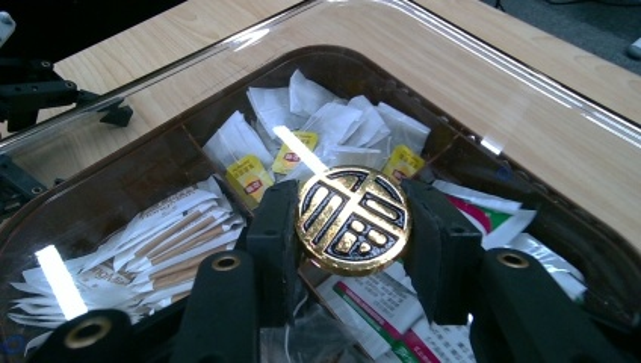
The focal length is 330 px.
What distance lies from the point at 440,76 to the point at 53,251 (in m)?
0.327

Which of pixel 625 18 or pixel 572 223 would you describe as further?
pixel 625 18

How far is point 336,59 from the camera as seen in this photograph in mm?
242

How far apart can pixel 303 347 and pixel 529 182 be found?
145 millimetres

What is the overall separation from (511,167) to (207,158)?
0.589 feet

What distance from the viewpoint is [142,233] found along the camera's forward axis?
19.7 centimetres

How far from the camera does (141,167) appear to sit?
0.703 ft

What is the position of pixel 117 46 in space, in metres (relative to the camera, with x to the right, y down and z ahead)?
(-0.221, -0.147, 0.356)

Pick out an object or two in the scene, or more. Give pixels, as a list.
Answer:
- clear lid (490,71)

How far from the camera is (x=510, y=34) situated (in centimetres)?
33.1

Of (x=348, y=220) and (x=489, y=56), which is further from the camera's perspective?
(x=489, y=56)

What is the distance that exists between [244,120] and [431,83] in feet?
0.590

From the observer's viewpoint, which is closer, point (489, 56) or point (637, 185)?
point (637, 185)

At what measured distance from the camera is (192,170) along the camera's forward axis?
0.801 feet

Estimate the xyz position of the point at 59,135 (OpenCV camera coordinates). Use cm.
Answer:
(-23.3, -4.1, 29.2)

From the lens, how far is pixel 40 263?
0.187m

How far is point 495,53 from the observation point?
318mm

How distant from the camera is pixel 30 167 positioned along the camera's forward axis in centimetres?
27.6
